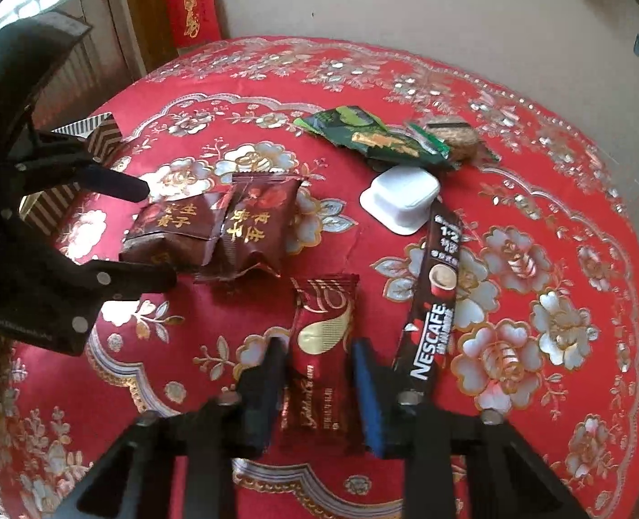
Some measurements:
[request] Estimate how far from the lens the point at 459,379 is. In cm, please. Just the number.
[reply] 11.7
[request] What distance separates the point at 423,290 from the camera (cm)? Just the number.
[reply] 13.2
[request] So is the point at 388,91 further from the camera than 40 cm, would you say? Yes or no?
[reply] no
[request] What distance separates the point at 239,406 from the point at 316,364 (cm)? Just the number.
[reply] 4.5
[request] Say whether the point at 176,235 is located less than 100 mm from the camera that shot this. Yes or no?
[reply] no
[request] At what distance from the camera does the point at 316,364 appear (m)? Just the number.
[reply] 0.112
